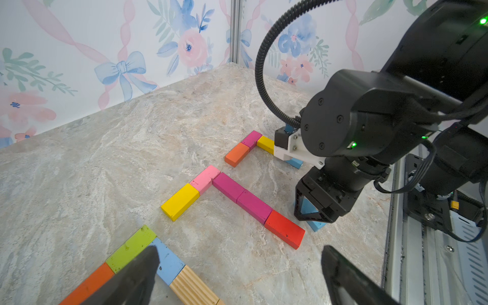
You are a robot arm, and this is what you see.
[request] Jaw opening for the wood block @ (278, 224)?
[reply] 1.3 in
[request] What would you say the width of the wooden block @ (180, 201) is?
[reply] 1.3 in
[request] Which one is deeper in the image, the blue block @ (171, 265) or the orange block @ (239, 151)?
[reply] the orange block
